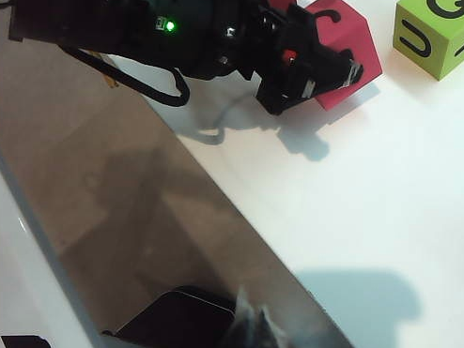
* **the green cube sideways correction:** 11 cm to the right
* **distance from camera to the green cube:** 31 cm
